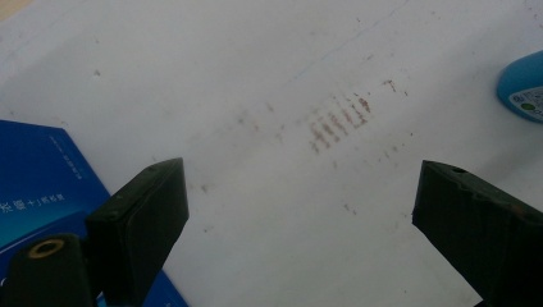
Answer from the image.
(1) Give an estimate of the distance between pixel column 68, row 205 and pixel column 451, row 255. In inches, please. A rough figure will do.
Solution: 10
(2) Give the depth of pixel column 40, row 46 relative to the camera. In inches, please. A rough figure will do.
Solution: 11
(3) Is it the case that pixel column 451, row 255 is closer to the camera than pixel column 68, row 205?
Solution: Yes
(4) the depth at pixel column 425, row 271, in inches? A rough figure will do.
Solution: 11
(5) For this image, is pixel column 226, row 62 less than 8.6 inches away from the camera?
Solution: No
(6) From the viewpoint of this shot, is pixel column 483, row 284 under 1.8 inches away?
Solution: No
